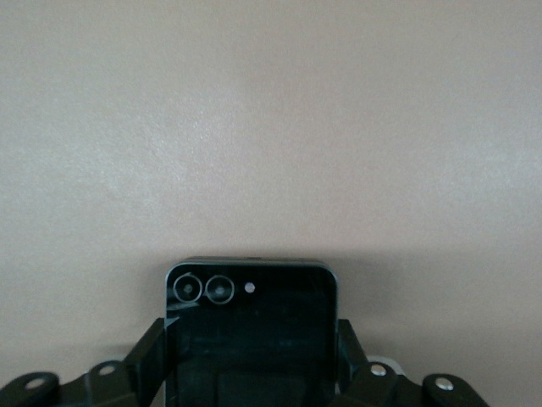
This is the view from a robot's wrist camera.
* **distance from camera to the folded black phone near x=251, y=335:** 13.1 centimetres
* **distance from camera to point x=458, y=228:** 16.7 centimetres
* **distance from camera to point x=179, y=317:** 13.1 centimetres
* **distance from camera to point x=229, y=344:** 13.0 centimetres
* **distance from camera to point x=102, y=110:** 15.3 centimetres
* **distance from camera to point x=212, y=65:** 15.8 centimetres
